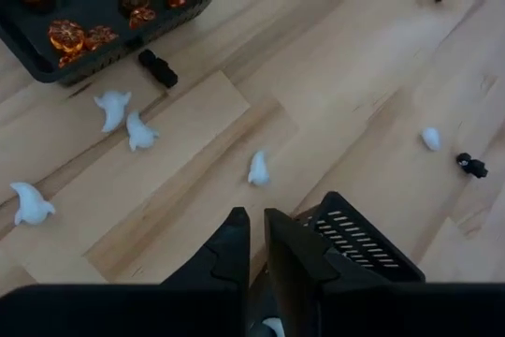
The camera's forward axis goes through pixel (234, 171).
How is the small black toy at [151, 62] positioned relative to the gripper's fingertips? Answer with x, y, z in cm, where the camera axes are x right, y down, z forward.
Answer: -7.3, -10.3, 12.3
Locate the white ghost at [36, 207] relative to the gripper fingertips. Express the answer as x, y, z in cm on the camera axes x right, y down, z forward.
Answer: -13.7, 0.4, 8.3
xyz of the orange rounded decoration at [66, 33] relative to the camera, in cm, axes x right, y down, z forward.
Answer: -12.0, -9.9, 21.5
